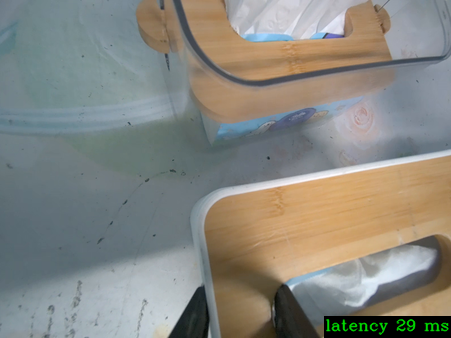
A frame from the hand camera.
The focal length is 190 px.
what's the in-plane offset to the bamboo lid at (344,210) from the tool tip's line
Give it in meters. Right by 0.053 meters; up by 0.030 meters.
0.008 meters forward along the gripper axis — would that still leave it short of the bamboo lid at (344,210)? Yep.
